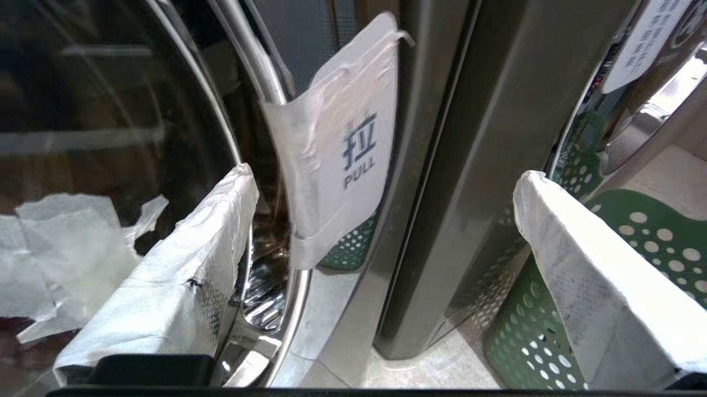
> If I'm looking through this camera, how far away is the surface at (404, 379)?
64.0 centimetres.
